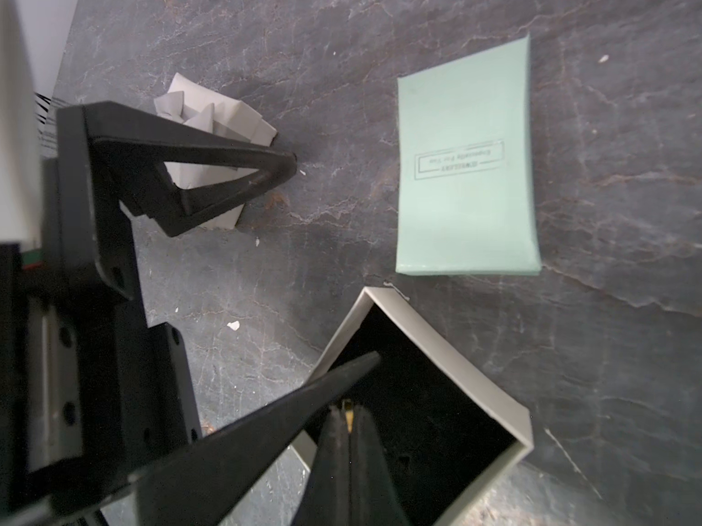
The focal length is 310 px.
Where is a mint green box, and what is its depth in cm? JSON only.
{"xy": [466, 210], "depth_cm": 11.3}
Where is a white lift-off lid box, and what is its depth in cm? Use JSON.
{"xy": [518, 448], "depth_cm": 9.4}
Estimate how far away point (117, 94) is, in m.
0.335
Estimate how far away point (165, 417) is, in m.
0.114
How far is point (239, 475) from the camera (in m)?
0.077
